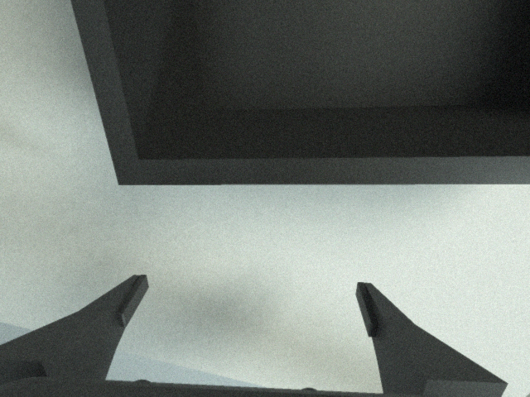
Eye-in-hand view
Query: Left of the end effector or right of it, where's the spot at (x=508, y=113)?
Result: Right.
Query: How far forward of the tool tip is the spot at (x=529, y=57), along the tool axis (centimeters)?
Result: 4.5 centimeters.
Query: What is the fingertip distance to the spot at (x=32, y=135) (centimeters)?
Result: 13.2 centimeters.
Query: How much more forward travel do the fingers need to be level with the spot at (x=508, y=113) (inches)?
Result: 1.0 inches.
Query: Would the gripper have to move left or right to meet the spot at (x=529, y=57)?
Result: Right.
